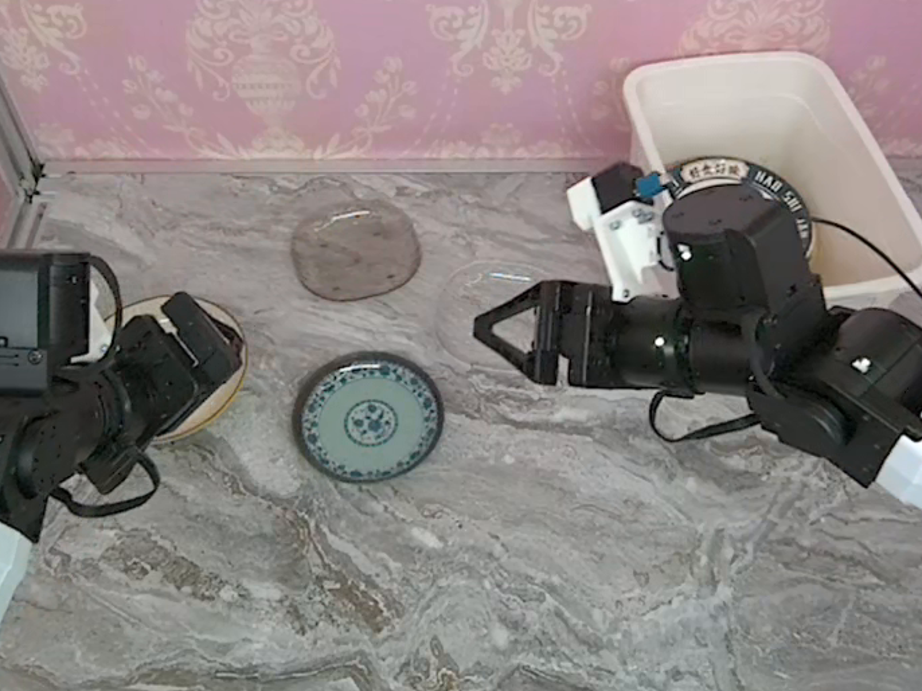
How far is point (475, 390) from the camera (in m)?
1.034
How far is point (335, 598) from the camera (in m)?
0.897
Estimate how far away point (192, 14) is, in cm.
110.5
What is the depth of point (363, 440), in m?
0.995
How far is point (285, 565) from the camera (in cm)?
91.8
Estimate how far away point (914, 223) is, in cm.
94.4
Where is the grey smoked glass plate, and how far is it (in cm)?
(351, 249), 115.8 cm
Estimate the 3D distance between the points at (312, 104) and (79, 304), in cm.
67.9
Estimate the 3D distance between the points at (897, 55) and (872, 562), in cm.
58.0
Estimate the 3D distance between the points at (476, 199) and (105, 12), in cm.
47.0
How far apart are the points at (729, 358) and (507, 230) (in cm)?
62.3
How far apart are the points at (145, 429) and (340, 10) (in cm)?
60.6
